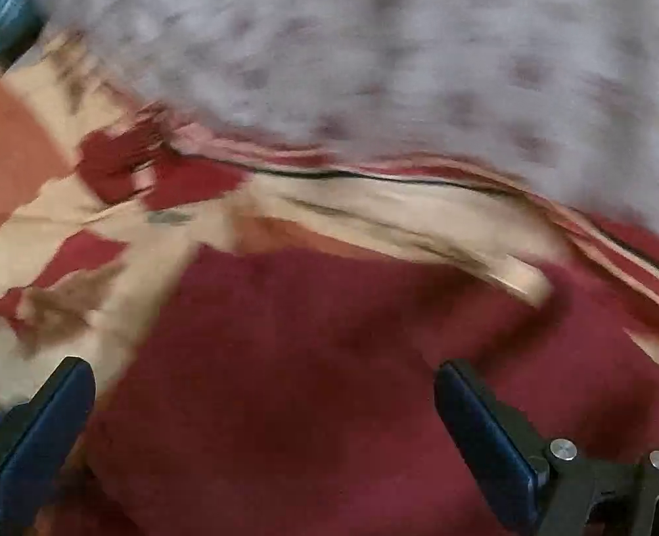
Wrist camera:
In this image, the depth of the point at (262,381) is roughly 20.1 centimetres.
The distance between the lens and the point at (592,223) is 25.5 centimetres.
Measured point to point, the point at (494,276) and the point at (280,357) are 14.9 centimetres apart.
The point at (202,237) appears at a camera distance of 32.4 centimetres.
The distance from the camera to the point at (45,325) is 27.6 centimetres.
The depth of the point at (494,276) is 25.6 centimetres.
